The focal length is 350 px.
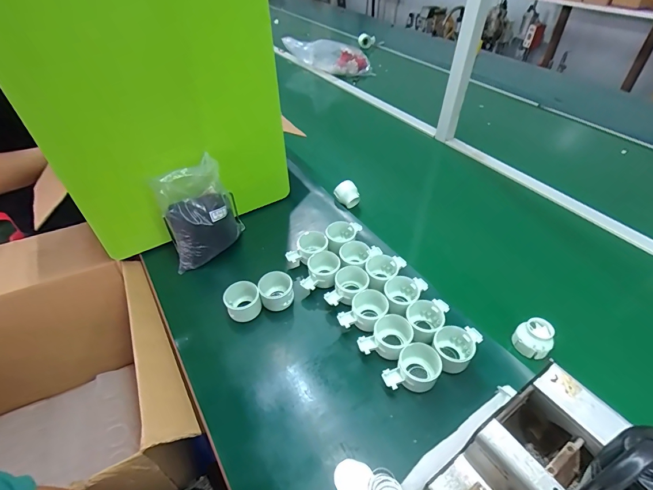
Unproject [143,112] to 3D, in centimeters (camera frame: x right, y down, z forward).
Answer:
(-26.0, -18.9, 50.3)

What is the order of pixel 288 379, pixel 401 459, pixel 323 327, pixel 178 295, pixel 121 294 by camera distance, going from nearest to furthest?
pixel 401 459 < pixel 288 379 < pixel 323 327 < pixel 178 295 < pixel 121 294

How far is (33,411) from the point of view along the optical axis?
0.865m

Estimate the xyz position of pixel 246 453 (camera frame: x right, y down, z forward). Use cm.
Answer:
(-10.6, 27.5, 46.6)

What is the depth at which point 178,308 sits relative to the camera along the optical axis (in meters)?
0.669

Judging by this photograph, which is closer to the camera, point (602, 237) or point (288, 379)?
point (288, 379)

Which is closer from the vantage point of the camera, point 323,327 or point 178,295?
point 323,327

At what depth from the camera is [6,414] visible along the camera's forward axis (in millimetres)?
854

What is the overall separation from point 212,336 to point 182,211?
233 millimetres

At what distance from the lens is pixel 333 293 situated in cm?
61.9

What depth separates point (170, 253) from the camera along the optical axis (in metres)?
0.764

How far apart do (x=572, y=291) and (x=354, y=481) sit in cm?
96.6

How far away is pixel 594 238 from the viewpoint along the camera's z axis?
1.036 m

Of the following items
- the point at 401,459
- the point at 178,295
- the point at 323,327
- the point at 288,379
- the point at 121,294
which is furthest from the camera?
the point at 121,294

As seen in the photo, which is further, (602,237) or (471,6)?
(602,237)

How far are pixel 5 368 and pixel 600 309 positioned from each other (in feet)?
5.019

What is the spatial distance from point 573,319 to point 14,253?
150.3cm

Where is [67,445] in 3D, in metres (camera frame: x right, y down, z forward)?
(-0.592, 0.457, 0.807)

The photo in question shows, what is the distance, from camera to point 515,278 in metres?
1.186

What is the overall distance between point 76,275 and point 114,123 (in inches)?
14.76

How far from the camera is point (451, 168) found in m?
1.192

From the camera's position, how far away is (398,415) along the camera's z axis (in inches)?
19.46

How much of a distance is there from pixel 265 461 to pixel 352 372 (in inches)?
6.62
